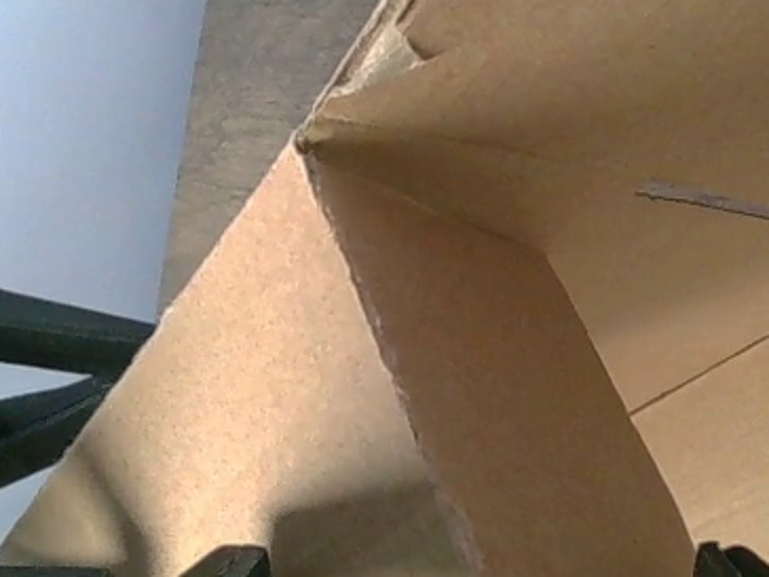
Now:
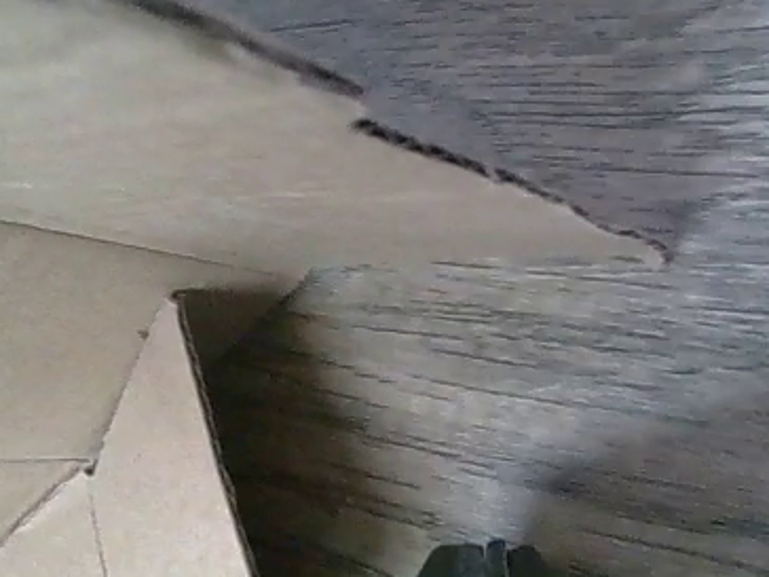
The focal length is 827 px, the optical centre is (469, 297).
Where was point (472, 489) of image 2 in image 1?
out of view
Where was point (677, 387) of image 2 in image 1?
out of view
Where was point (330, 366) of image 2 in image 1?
out of view
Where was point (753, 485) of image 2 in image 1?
out of view
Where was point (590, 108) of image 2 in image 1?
out of view
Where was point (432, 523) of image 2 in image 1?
out of view
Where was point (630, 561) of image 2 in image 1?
out of view
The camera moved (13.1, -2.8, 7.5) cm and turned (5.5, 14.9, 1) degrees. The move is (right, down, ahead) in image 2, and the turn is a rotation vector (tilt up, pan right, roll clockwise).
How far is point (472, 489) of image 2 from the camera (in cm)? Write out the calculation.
Same point in image 1: out of view, so can't triangulate
Depth by eye ≈ 10.6 cm
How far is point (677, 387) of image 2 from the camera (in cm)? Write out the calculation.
Same point in image 1: out of view, so can't triangulate
Depth by eye ≈ 9.3 cm
